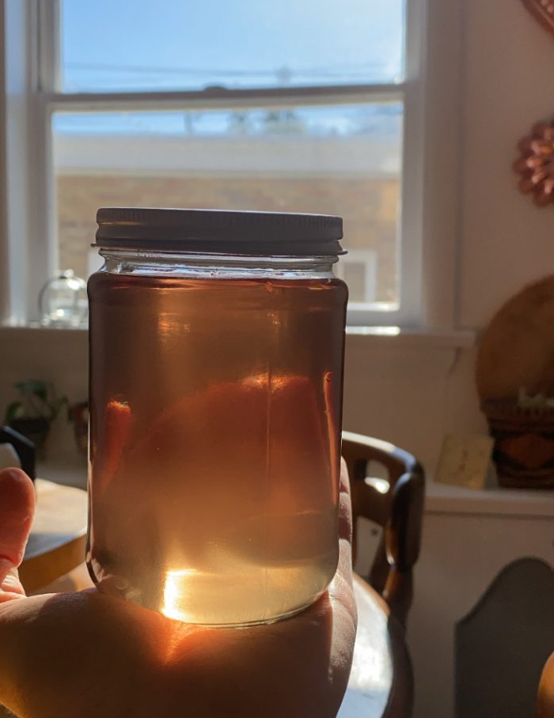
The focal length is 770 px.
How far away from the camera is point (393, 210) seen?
2.03 metres

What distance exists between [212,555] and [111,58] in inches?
79.7

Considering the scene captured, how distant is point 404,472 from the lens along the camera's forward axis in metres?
1.34

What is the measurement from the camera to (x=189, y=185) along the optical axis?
6.89 ft

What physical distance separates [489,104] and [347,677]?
1716 mm

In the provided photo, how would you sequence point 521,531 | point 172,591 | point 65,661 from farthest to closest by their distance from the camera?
point 521,531, point 172,591, point 65,661

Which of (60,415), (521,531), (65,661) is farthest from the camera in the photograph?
(60,415)

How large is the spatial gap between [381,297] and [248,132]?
573 mm

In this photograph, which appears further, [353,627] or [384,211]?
[384,211]

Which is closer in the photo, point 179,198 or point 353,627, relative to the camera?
point 353,627

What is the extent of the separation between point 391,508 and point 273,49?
4.38 feet

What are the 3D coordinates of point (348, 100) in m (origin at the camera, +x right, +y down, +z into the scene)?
(0.19, -0.68, 2.01)

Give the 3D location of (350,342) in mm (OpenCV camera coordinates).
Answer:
(181, -40, 1901)

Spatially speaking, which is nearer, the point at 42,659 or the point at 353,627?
the point at 42,659

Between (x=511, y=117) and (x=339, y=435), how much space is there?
5.30ft

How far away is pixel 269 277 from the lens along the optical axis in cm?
39

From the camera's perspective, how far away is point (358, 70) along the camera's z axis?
6.61ft

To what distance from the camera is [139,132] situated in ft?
6.97

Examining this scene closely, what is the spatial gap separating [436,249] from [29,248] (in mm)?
1147

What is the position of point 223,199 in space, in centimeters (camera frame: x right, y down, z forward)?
(-15, -44, 209)

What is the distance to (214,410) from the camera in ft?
1.23

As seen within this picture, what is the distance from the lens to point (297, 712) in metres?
0.33

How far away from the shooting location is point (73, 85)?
85.1 inches
